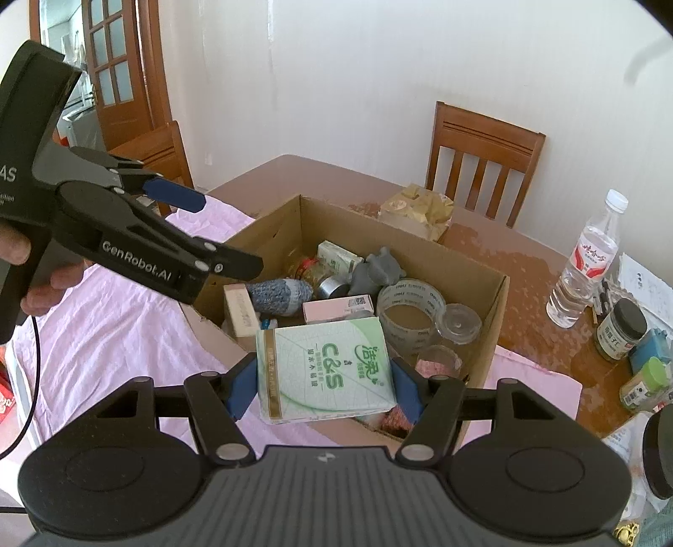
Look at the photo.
**Judging by the image, how wide do you think the green tissue pack is?
A) 0.189 m
B) 0.055 m
C) 0.102 m**
B

**Which is farther from the spot the photo was taken from, the beige printed box seen at x=240, y=309 or the green tissue pack?
A) the green tissue pack
B) the beige printed box**
B

**camera to the open cardboard box seen at x=501, y=303 distance pls
A) 0.139 m
B) 0.277 m**
B

